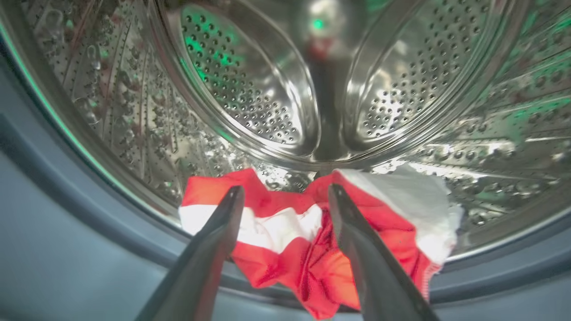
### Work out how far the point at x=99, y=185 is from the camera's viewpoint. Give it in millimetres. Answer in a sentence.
In this image, the depth of the point at x=99, y=185 is roughly 147 mm.

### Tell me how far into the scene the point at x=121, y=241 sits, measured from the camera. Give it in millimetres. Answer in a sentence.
The point at x=121, y=241 lies at roughly 147 mm from the camera.

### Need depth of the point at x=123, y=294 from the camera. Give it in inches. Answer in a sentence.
The estimated depth of the point at x=123, y=294 from the camera is 5.3 in.

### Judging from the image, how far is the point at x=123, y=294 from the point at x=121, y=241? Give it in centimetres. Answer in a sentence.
Going straight from the point at x=123, y=294 to the point at x=121, y=241 covers 3.4 cm.

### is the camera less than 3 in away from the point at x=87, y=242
no

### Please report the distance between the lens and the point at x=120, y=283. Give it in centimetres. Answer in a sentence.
Seen from the camera, the point at x=120, y=283 lies at a depth of 13.6 cm.

